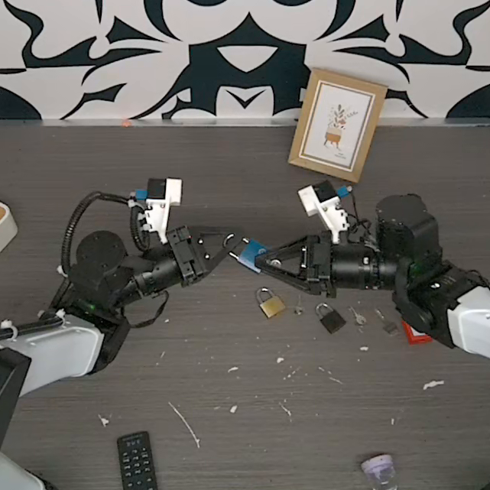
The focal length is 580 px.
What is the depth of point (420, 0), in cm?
106.6
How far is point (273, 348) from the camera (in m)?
0.93
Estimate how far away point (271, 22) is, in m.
1.10
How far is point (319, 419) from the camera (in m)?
0.86
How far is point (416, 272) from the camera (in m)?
0.67
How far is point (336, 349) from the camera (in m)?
0.93
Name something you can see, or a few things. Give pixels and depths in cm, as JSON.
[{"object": "brass padlock", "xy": [273, 306], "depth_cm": 97.5}, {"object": "wooden picture frame", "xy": [338, 121], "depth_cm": 111.7}]
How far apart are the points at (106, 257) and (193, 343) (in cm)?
33.3
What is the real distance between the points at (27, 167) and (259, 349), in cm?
61.8
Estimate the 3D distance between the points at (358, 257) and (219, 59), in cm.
60.8
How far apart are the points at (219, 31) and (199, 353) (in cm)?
59.9
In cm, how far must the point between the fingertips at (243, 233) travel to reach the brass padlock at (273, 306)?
24.6
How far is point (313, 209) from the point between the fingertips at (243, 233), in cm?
9.8
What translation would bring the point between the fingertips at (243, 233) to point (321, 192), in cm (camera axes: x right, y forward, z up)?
10.4, -0.3, 5.6
